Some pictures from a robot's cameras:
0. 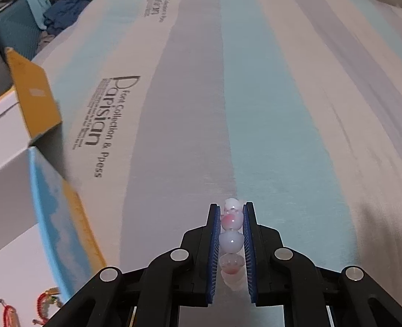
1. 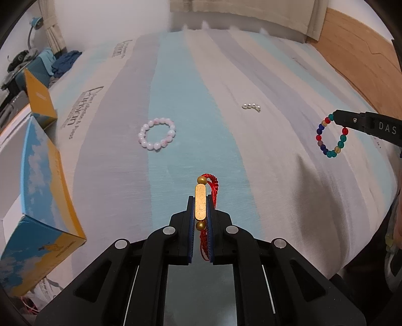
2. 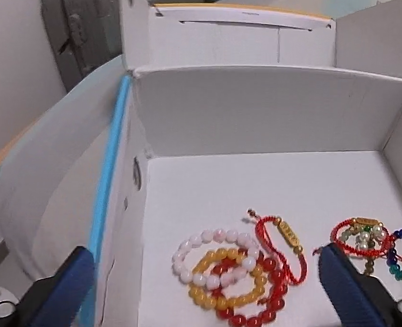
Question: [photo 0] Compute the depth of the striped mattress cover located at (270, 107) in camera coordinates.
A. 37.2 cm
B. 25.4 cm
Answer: A

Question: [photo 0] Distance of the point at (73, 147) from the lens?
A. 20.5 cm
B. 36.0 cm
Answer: B

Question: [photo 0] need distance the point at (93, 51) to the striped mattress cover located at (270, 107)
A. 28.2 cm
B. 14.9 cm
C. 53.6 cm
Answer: C

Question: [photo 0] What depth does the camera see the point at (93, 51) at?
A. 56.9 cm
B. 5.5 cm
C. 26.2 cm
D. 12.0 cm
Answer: A

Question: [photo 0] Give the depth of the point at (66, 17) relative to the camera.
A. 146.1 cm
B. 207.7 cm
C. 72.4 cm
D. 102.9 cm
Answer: C

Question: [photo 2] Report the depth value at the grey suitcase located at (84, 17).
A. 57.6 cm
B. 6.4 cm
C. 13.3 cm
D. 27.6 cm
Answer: A

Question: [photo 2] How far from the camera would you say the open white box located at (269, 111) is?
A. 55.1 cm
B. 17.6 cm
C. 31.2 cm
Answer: C

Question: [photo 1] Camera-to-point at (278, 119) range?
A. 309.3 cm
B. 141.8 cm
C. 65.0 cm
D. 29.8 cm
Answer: D

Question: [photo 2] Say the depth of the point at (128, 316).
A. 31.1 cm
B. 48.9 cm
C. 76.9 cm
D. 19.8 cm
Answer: D

